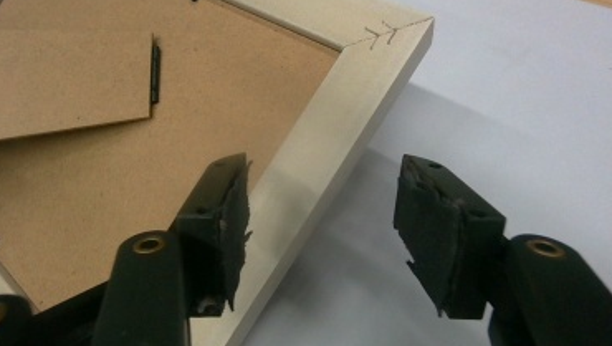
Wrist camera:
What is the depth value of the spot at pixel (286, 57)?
The camera is 13 centimetres from the spot at pixel (286, 57).

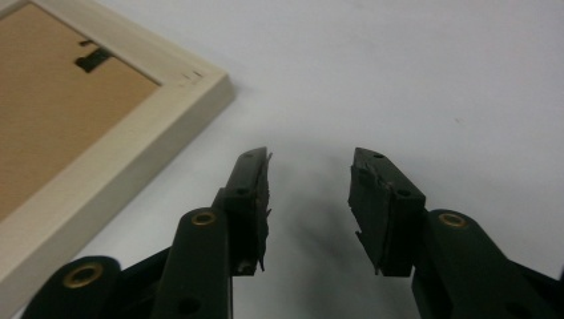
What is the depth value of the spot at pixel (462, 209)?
The camera is 12 centimetres from the spot at pixel (462, 209).

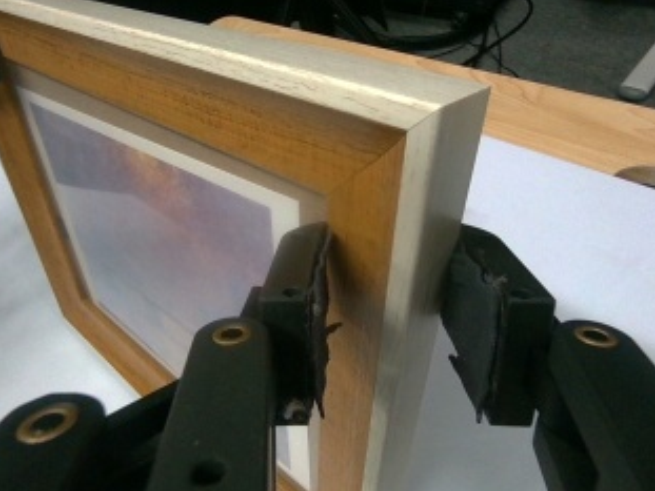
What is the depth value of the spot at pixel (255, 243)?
The camera is 14 centimetres from the spot at pixel (255, 243).

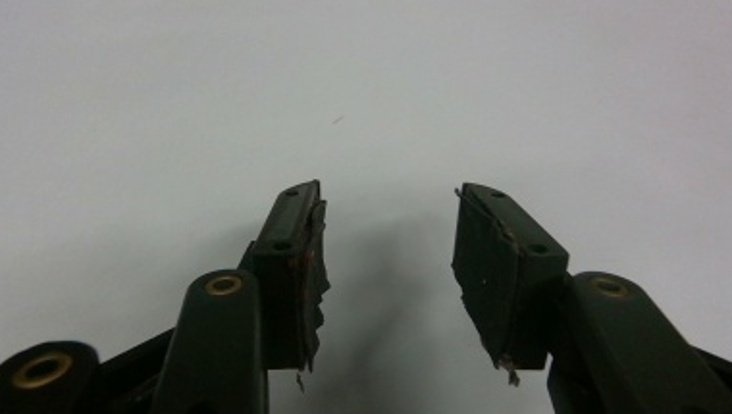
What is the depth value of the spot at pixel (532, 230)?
The camera is 8 centimetres from the spot at pixel (532, 230).

